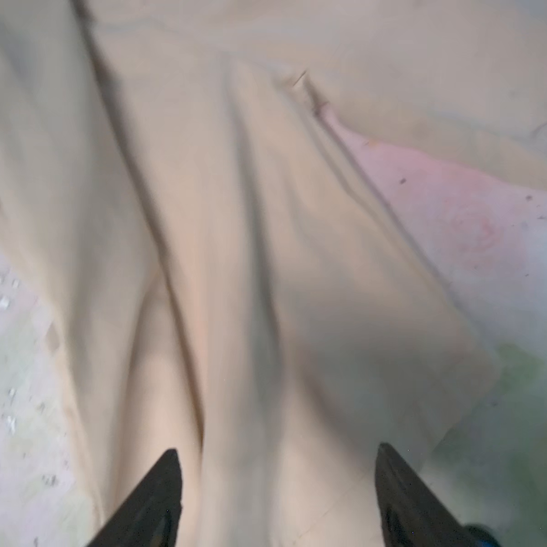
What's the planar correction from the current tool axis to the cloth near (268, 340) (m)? The in-plane displacement from the gripper axis to the cloth near (268, 340) amounts to 0.001 m to the left and 0.028 m down.
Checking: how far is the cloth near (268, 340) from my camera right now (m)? Relative to the camera, the cloth near (268, 340) sits at a depth of 0.191 m.
